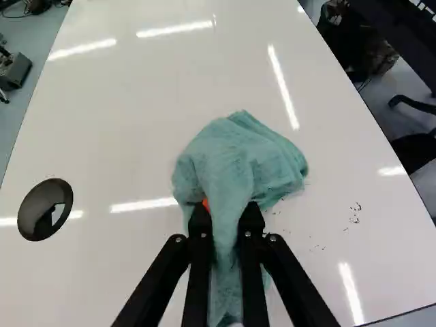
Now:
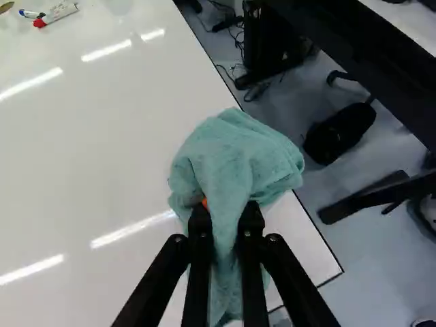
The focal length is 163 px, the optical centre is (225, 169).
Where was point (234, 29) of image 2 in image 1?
hidden
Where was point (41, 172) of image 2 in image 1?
[163, 130]
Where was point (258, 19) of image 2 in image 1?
[336, 27]
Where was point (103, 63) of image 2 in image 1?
[222, 40]
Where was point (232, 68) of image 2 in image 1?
hidden
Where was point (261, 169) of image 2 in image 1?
moved
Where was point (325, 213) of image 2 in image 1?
hidden
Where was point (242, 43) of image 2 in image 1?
hidden
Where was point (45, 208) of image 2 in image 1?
[168, 164]
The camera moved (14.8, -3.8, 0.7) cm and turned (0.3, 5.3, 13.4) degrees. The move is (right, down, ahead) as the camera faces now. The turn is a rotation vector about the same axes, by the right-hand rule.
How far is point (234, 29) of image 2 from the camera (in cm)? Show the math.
Match in image 1: hidden, so can't triangulate
Depth by eye ≈ 154.0 cm
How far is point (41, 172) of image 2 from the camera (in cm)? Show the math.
Match in image 1: (163, 130)
Lens distortion: too large to triangulate
Depth by eye ≈ 24.1 cm
